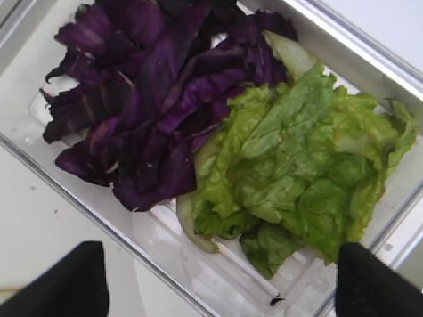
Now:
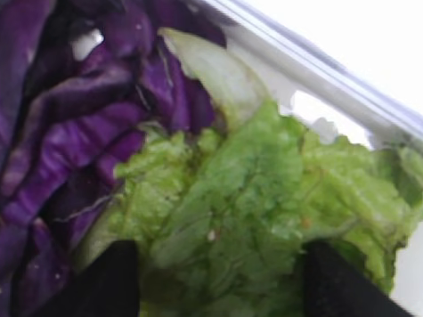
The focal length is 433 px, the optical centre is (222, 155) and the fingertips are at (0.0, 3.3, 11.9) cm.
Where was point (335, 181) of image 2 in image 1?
[355, 116]
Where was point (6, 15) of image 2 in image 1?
[183, 15]
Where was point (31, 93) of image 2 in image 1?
[190, 55]
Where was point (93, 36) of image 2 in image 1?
[220, 36]
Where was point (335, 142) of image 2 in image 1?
[356, 94]
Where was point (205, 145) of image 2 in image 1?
[280, 90]
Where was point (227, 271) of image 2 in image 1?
[287, 161]
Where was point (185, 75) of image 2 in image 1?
[273, 56]
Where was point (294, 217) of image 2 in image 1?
[329, 127]
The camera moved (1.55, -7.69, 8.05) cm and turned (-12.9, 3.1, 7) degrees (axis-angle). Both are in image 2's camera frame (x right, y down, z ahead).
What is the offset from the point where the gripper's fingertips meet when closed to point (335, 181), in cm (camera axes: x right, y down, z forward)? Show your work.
In image 1: (355, 116)
Lens distortion: small
With the camera's turn undone = (355, 116) rotated by (12.9, -3.1, -7) degrees = (324, 0)
Disparity in y = 0 - 181 = -181 px
Pixels from centre = 0 - 155 = -155 px
Depth = (focal length × move down - pixels from centre × move ahead) / disparity = (433 × (-7.69) - (-155) × 8.05) / (-181) = (-3329.77 - (-1247.75)) / (-181) = -2082.02 / (-181) = 11.5 cm
Right of the camera = (x - centre x) × depth / focal length = (335 - 222) × 11.5 / 433 = 3.0 cm
Down from the camera = (y - centre y) × depth / focal length = (181 - 155) × 11.5 / 433 = 0.7 cm
Offset = (right, down, depth) - fingertips = (3.0, 0.7, 11.5) - (0.0, 3.3, 11.9) = (3.0, -2.6, -0.4) cm
If I closed now, would that point be between the fingertips? no
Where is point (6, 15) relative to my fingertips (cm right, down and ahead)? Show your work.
In image 1: (183, 15)
Lens distortion: small
With the camera's turn undone = (183, 15) rotated by (12.9, -3.1, -7) degrees = (129, -96)
Disparity in x = 129 - 6 = 123 px
Pixels from centre = 129 - 222 = -93 px
Depth = (focal length × move right - pixels from centre × move ahead) / disparity = (433 × 1.55 - (-93) × 8.05) / 123 = (671.15 - (-748.65)) / 123 = 1419.8 / 123 = 11.5 cm
Right of the camera = (x - centre x) × depth / focal length = (6 - 222) × 11.5 / 433 = -5.7 cm
Down from the camera = (y - centre y) × depth / focal length = (15 - 155) × 11.5 / 433 = -3.7 cm
Offset = (right, down, depth) - fingertips = (-5.7, -3.7, 11.5) - (0.0, 3.3, 11.9) = (-5.7, -7.0, -0.4) cm
If I closed now, would that point be between the fingertips? no
